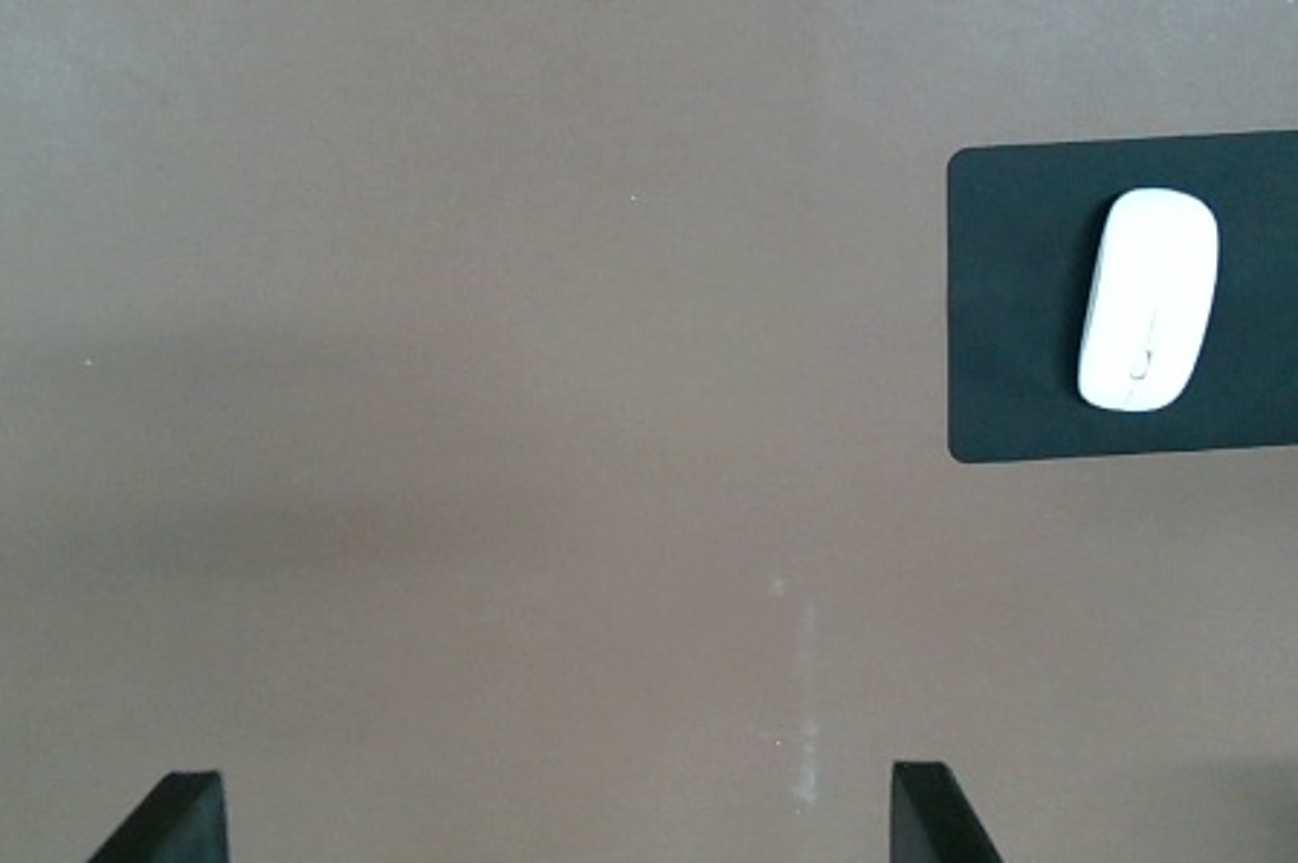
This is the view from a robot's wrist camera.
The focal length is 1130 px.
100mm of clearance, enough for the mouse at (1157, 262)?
yes

